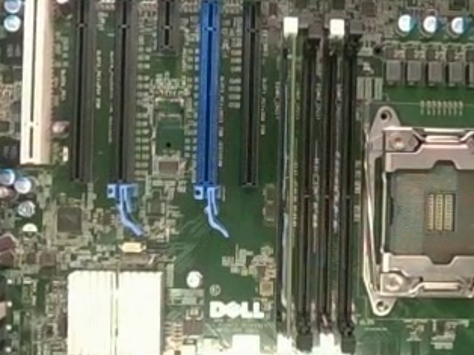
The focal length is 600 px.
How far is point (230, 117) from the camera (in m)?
0.296
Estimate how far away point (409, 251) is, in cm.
29.6
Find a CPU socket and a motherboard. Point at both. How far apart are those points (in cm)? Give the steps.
CPU socket: pixel (438, 189), depth ≈ 29.7 cm
Motherboard: pixel (260, 132), depth ≈ 29.6 cm
Difference in the image plane ≈ 9.3 cm
Depth difference = 29.7 - 29.6 = 0.1 cm
Total distance = √(difference in the image plane² + depth difference²) = √(9.3² + 0.1²) = 9.3 cm
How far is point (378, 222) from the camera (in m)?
0.296
